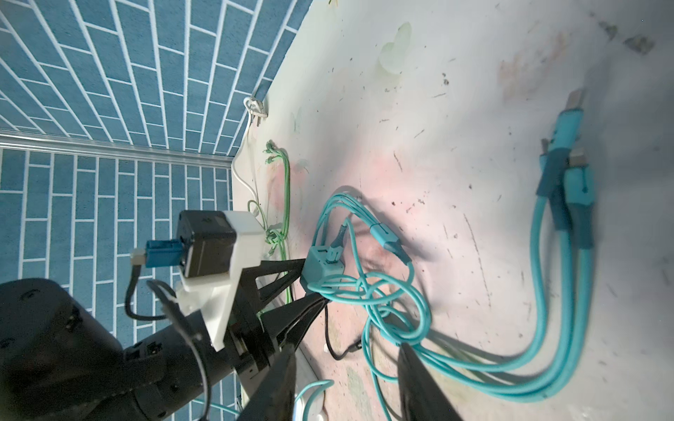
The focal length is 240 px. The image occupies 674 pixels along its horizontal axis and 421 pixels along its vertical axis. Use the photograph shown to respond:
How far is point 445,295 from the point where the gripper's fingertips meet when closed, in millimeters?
90

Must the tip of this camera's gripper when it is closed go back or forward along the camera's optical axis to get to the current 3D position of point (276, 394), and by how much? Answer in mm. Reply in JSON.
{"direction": "back", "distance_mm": 26}

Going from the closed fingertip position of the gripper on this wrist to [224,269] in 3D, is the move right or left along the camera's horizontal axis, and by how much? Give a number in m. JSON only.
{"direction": "left", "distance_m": 0.076}

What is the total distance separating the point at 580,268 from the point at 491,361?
0.214 ft

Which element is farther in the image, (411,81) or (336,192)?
(336,192)

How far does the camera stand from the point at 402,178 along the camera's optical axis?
182mm

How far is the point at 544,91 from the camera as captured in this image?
11.0 cm

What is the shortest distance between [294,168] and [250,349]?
24.0 centimetres

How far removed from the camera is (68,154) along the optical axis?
0.622 meters

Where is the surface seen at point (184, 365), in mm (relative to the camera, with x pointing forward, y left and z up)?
(168, 113, -96)

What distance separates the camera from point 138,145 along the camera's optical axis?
0.685m

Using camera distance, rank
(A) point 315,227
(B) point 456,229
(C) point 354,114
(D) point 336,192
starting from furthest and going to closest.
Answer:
(A) point 315,227
(D) point 336,192
(C) point 354,114
(B) point 456,229

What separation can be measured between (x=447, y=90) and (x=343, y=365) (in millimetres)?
252

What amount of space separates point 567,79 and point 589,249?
6.9cm

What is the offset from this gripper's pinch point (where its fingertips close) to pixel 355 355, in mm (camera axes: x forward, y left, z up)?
(140, -13, -74)

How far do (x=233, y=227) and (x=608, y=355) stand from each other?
193 mm

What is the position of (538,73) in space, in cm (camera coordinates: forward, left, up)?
(11.2, -9.2, 6.5)

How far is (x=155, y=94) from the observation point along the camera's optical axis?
48.4cm

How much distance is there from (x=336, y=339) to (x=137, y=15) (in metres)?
0.482

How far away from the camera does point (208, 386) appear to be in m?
0.162

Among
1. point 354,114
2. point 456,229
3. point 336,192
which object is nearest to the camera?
point 456,229

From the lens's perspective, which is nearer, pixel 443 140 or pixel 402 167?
pixel 443 140

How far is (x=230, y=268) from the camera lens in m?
0.157

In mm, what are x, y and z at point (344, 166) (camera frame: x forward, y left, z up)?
(245, -2, 52)

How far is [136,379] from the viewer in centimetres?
14.7

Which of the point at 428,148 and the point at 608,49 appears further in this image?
the point at 428,148

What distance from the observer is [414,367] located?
7.8cm
